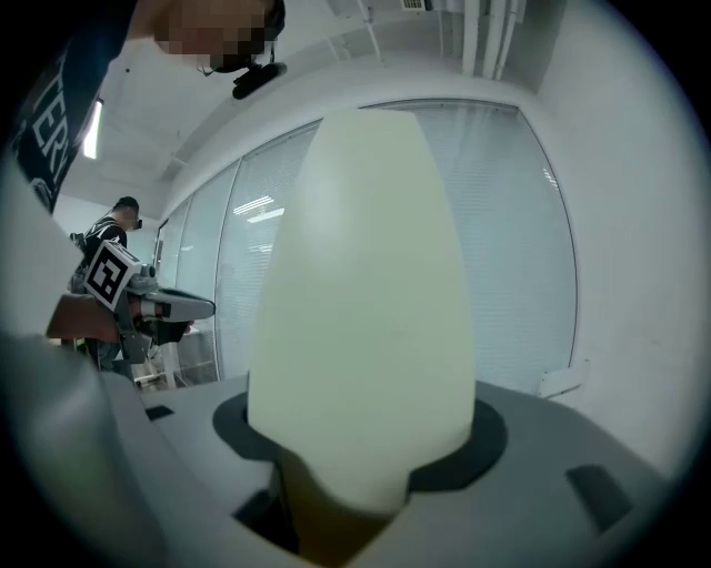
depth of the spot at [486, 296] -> Roughly 58.6 centimetres.
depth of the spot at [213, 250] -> Roughly 111.3 centimetres.
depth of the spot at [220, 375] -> Roughly 95.2 centimetres.
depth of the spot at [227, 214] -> Roughly 110.1 centimetres.
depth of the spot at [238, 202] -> Roughly 107.3 centimetres.
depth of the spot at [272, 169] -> Roughly 100.3 centimetres.
